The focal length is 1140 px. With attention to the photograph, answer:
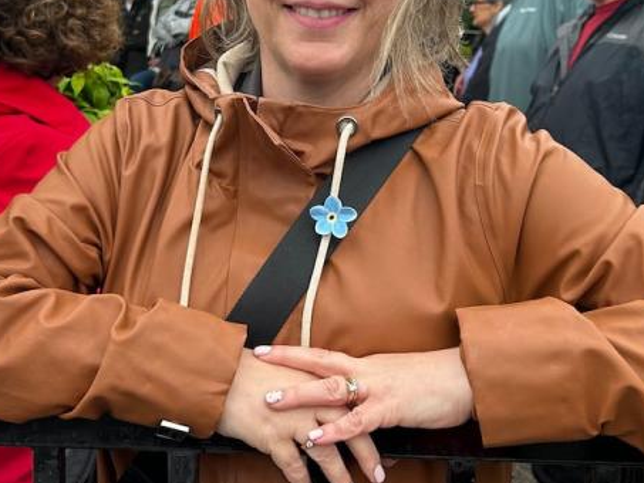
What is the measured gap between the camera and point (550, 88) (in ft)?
12.5

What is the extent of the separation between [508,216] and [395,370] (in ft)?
0.97

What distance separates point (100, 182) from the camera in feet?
5.21

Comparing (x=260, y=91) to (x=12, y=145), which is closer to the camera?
(x=260, y=91)

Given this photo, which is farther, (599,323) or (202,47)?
(202,47)

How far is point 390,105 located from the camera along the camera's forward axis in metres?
1.52

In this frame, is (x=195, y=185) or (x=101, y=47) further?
(x=101, y=47)

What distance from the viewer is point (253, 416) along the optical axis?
134 centimetres

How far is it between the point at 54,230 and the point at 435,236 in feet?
1.70

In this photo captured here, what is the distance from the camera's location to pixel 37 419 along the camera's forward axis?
1.37 metres

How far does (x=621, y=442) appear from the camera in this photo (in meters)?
1.37

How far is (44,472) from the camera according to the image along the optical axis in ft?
4.62

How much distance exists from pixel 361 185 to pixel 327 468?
38 cm

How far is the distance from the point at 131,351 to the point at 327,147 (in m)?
0.38

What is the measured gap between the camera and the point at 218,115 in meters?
1.54

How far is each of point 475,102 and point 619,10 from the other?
2140mm

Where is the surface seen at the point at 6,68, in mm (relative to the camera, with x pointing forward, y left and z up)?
(2916, 822, 448)

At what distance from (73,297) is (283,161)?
324 mm

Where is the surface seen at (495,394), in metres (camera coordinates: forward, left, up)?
(1.32, -0.20, -0.17)

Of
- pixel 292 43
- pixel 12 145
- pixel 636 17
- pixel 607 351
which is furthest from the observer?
pixel 636 17

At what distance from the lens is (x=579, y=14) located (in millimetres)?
4209

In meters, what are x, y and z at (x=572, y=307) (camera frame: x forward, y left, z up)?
(1.38, -0.30, -0.08)

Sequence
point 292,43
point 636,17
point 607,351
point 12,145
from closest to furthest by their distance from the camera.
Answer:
point 607,351 → point 292,43 → point 12,145 → point 636,17
